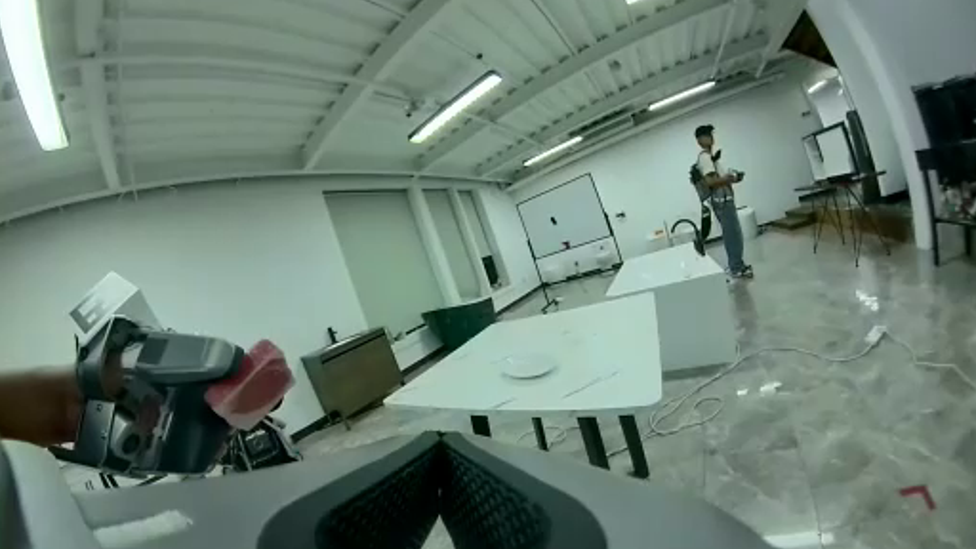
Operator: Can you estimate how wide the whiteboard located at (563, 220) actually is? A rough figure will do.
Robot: It's about 4 ft across.
